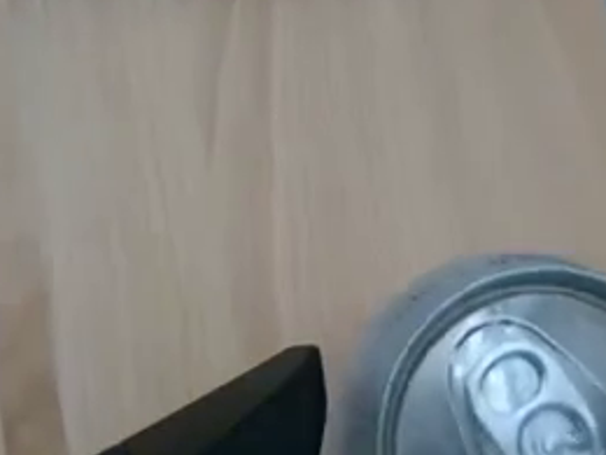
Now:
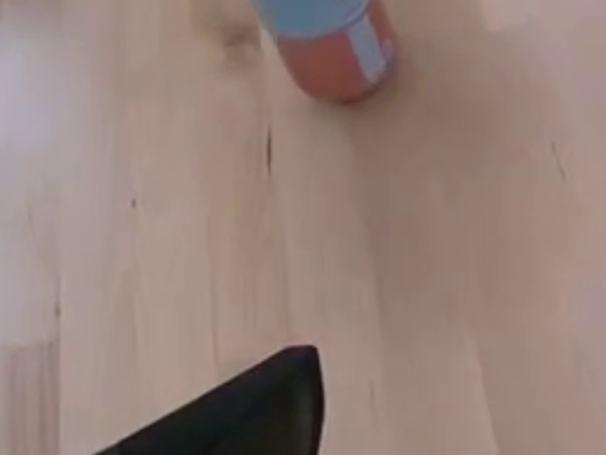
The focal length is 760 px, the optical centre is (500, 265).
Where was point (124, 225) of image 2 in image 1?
out of view
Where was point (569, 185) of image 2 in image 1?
out of view
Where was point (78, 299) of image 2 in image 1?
out of view
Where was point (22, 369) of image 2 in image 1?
out of view
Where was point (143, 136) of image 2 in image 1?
out of view
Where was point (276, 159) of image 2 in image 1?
out of view
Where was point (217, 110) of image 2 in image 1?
out of view
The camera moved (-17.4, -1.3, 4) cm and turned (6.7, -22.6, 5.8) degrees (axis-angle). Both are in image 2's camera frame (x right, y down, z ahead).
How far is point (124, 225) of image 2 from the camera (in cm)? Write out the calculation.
Same point in image 1: out of view, so can't triangulate
Depth by eye ≈ 45.2 cm
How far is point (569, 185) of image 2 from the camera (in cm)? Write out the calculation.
Same point in image 1: out of view, so can't triangulate
Depth by eye ≈ 41.4 cm
